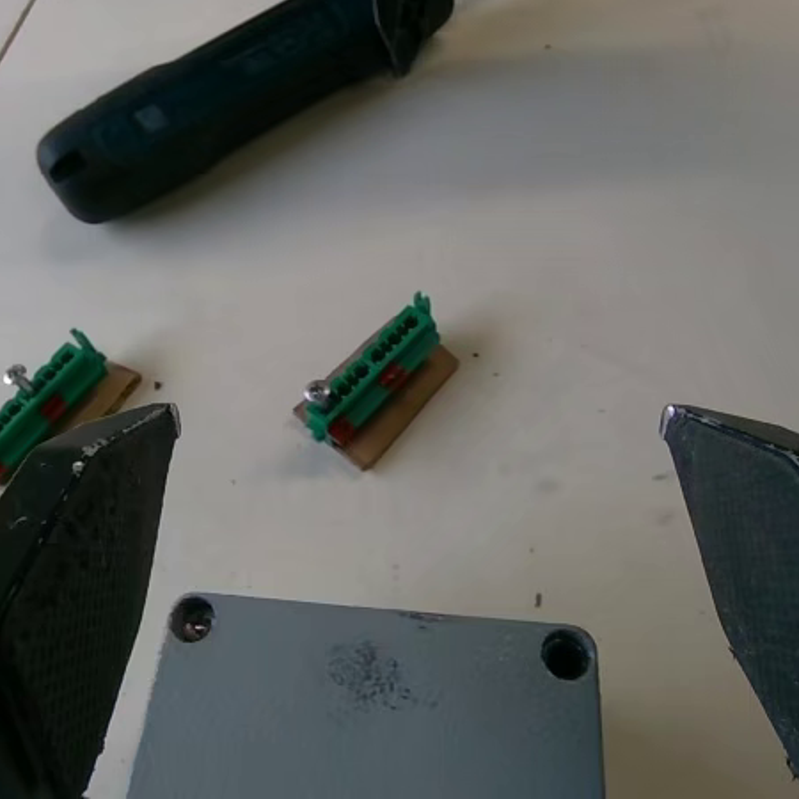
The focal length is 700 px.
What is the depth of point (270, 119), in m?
0.255
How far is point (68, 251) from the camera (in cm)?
24.8
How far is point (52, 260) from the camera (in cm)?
24.7
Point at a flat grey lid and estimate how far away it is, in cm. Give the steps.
Position in the image: (370, 712)
Endpoints: (150, 695), (599, 695)
Size in the image = 599 - 150 = 449 px
Actual size: about 7.1 cm
Depth = focal length * actual size / size in the image = 700 * 7.1 / 449 = 11.1 cm
